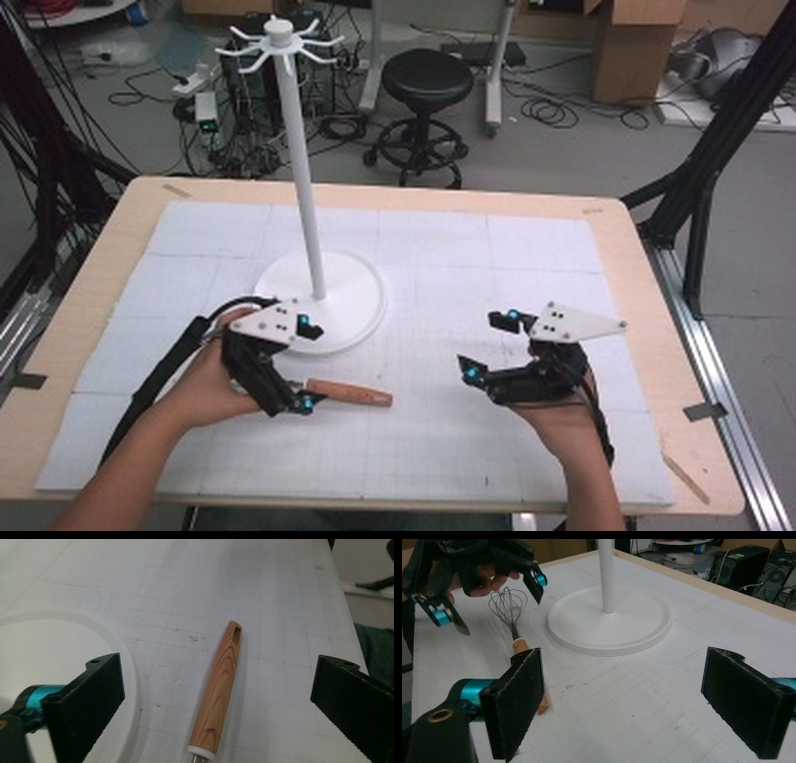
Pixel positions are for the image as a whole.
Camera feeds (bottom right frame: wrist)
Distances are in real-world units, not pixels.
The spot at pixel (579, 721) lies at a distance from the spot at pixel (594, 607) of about 8.7 in.
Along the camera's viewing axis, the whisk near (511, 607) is 16.3 in out.
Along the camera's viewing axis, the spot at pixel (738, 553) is 57.5 in out.
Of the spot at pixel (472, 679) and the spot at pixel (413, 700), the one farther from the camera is the spot at pixel (413, 700).
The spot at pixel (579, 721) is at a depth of 8.6 in.
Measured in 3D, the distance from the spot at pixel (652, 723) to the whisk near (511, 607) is 13.3 in.
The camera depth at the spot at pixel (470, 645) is 13.0 in.
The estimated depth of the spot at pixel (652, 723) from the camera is 8.4 in.
